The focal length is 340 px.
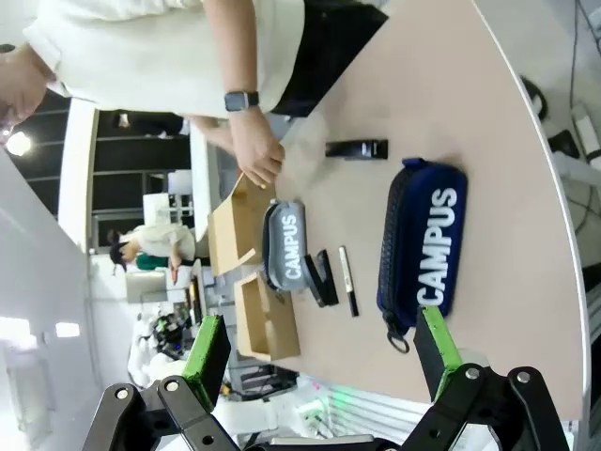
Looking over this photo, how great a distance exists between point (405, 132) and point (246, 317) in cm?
76.5

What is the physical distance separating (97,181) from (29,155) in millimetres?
1515

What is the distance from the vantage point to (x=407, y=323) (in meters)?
0.422

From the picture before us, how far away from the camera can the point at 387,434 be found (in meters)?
0.756

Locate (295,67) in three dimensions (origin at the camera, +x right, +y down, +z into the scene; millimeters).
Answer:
(-12, -384, 730)

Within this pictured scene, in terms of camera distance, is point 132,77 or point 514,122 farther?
point 132,77

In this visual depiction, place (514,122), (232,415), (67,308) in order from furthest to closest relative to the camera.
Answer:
(67,308) > (232,415) > (514,122)

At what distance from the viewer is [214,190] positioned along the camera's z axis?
7.228 ft

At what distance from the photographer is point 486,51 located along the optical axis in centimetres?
32.7

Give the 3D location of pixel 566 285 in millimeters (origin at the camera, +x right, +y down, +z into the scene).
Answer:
(270, 53, 269)

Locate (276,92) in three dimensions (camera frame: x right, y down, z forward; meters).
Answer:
(-0.057, -0.330, 0.758)

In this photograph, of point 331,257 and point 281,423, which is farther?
point 281,423

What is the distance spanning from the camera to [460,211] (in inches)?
15.36

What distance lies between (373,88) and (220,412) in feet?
3.171

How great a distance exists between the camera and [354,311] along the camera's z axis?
0.627 metres

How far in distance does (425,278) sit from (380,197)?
0.179m

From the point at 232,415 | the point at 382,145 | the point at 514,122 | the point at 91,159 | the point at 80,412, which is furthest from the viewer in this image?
the point at 91,159

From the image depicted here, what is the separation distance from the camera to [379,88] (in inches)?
20.55

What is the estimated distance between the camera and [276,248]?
2.667 ft

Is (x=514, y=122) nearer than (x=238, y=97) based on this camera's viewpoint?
Yes

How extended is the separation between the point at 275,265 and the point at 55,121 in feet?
22.237

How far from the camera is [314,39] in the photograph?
687 millimetres

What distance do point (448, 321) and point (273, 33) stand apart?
641 millimetres
